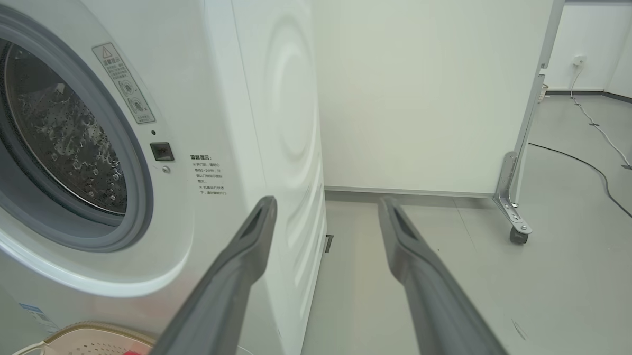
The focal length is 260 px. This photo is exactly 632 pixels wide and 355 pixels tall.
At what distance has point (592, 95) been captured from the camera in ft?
8.090

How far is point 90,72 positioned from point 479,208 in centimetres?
108.8

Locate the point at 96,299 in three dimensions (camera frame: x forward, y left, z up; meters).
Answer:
(0.413, 0.380, -0.209)

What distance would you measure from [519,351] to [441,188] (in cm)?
52.8

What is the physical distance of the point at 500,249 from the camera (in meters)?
0.748

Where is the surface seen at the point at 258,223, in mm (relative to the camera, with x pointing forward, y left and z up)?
(94, 22, -17)

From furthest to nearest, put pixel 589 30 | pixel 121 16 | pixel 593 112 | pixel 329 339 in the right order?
1. pixel 589 30
2. pixel 593 112
3. pixel 329 339
4. pixel 121 16

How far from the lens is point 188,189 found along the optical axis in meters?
0.277

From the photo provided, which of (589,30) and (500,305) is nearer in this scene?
(500,305)

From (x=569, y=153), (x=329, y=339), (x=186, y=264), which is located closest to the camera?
(x=186, y=264)

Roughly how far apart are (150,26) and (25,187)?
0.419m

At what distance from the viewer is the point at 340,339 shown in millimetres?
538

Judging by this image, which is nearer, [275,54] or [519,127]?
[275,54]

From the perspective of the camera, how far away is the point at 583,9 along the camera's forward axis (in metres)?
2.208

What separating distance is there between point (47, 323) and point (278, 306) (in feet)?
1.853

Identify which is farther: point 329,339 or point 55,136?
point 329,339

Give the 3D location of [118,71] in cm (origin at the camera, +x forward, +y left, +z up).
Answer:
(25.4, 19.5, 10.4)

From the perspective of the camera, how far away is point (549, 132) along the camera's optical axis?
162.4 centimetres

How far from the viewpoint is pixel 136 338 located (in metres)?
0.417

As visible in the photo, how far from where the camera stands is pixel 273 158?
0.353 metres

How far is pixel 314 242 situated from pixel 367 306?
0.668ft

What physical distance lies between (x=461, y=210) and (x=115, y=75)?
102.0cm

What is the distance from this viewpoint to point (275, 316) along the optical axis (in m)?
0.361
